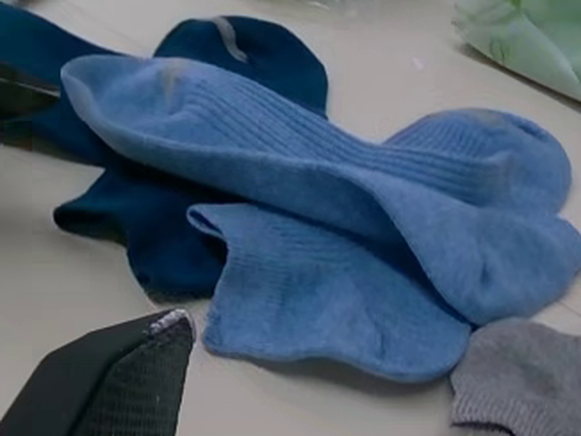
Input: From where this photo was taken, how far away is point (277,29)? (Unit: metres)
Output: approx. 0.383m
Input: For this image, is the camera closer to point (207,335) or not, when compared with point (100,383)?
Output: nope
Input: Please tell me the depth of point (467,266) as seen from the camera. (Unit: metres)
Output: approx. 0.241m
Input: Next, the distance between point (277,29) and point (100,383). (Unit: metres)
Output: approx. 0.332m
